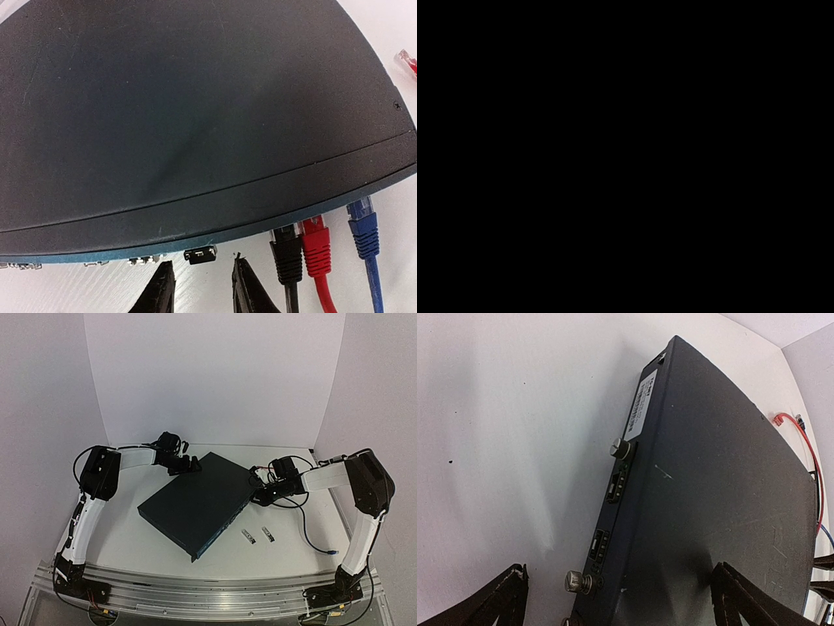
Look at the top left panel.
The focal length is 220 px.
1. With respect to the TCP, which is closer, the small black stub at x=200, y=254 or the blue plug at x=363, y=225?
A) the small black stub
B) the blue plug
A
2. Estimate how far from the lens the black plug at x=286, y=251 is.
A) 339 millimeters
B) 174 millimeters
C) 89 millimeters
C
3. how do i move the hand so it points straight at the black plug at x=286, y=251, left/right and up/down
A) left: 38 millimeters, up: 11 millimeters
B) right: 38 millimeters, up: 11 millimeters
B
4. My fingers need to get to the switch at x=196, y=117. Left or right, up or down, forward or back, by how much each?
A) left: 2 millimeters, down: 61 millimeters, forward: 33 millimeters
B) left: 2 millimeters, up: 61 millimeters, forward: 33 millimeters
B
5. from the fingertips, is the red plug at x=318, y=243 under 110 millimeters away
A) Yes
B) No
A
